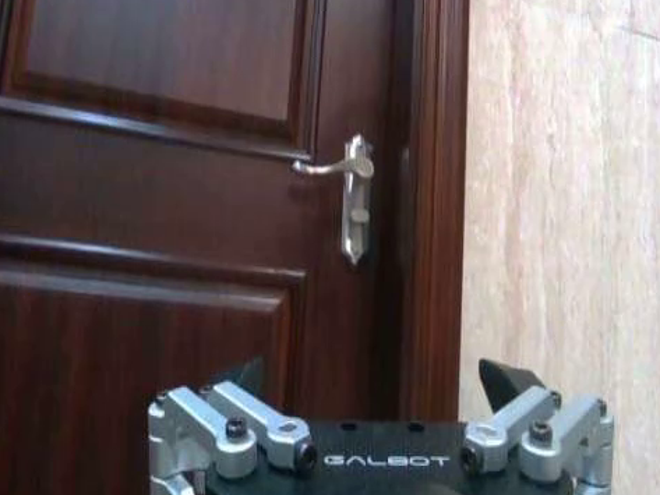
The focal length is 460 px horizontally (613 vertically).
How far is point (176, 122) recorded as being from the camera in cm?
65.1

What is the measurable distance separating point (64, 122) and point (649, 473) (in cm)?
89.7

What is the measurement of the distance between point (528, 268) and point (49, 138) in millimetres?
666

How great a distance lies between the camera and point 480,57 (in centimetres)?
64.4

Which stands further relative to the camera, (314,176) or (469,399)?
(314,176)

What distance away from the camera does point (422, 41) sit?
2.050ft

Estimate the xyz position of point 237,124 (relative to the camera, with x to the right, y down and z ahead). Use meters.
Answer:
(-0.133, -0.136, 0.667)

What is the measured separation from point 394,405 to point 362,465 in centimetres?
49.3

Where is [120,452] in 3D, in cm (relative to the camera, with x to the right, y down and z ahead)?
(-27.0, 19.9, 61.1)

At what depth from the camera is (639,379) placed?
650 mm

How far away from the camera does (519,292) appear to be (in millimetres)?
624

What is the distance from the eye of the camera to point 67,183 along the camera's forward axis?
61.9cm

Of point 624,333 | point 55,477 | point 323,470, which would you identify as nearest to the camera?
point 323,470

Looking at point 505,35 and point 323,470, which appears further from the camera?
point 505,35

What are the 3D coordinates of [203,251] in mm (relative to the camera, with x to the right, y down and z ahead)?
(-175, 3, 645)

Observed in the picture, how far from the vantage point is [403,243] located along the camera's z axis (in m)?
0.618

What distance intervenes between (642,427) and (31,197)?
0.879 m

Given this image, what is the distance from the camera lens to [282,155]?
67.6 centimetres

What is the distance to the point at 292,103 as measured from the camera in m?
0.685

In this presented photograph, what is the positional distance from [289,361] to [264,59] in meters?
0.338

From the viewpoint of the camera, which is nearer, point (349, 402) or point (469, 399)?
point (469, 399)

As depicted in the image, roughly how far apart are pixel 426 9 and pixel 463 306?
0.315 metres

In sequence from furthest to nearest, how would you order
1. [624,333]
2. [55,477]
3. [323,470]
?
[624,333]
[55,477]
[323,470]
